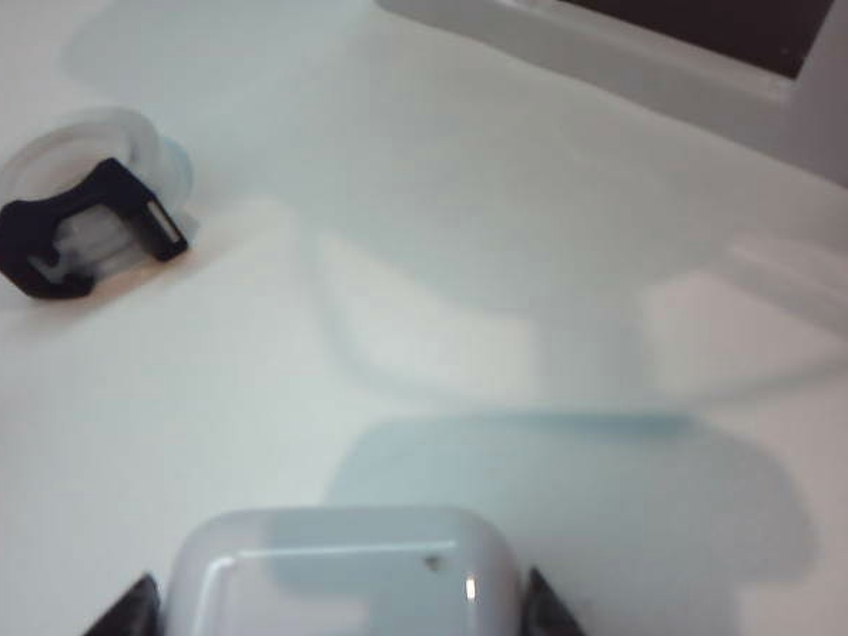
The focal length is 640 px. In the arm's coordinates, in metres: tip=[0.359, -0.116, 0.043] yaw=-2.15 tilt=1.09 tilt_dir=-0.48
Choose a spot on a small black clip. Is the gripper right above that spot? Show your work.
Small black clip: at (23, 234)
Where the gripper would land: (340, 603)
Gap right in the picture ≈ -0.077 m
Gap up in the picture ≈ 0.078 m
Picture right, in the arm's axes = (cos(yaw), sin(yaw)) = (cos(-2.15), sin(-2.15)) = (-0.547, -0.837)
Picture up, in the arm's axes = (-sin(yaw), cos(yaw)) = (0.837, -0.547)
Move = gap right · picture right + gap up · picture up = -0.077 · (-0.547, -0.837) + 0.078 · (0.837, -0.547) = (0.107, 0.022) m
Goal = tip + move = (0.359, -0.116) + (0.107, 0.022) = (0.466, -0.094) m
Length of the move = √(0.107² + 0.022²) = 0.109 m
Lined up (within 0.02 m)? 0.109 ≥ 0.02, so no
